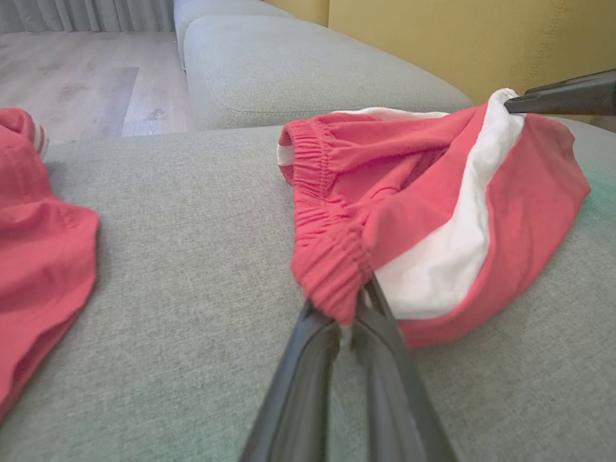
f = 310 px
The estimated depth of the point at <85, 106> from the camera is 1416 millimeters.
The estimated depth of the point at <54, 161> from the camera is 255 millimeters.
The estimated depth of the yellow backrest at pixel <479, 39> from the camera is 670 millimeters.
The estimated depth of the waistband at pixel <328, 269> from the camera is 83 millimeters.
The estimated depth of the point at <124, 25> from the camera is 2850 millimeters.
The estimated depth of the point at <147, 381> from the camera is 121 millimeters.
